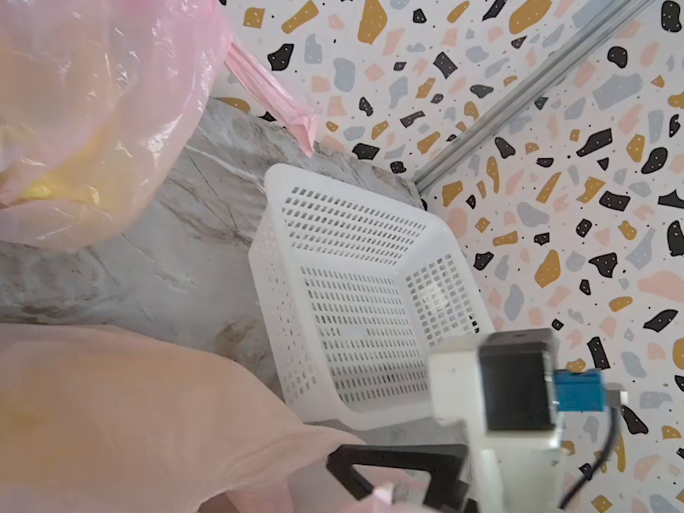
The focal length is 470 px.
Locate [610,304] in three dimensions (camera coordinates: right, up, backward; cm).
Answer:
(44.0, -7.5, -73.2)

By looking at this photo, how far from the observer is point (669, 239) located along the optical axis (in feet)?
2.264

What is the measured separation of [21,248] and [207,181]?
0.212m

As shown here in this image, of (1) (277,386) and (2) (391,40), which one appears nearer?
(1) (277,386)

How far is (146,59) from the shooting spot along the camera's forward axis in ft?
1.219

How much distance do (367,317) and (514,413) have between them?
47.8 cm

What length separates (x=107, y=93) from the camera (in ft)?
1.192

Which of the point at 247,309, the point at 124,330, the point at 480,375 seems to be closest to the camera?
the point at 480,375

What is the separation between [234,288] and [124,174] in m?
0.177

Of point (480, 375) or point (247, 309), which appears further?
point (247, 309)

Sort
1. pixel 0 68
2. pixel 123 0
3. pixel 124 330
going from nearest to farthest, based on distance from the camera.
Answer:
pixel 0 68
pixel 123 0
pixel 124 330

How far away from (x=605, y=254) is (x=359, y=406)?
488 mm

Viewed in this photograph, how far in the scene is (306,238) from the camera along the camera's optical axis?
568 mm

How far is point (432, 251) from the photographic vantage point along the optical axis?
0.713 m

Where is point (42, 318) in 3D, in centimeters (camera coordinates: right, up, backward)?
(-22.3, -4.6, -37.9)

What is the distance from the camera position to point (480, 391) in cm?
16.5

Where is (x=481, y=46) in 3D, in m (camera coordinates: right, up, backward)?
(0.219, 0.298, -0.750)

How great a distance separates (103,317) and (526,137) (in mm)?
733

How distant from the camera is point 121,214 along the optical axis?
37.7cm

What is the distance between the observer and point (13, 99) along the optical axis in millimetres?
319

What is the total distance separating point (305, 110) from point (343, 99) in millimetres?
354

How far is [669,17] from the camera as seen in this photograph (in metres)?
0.717
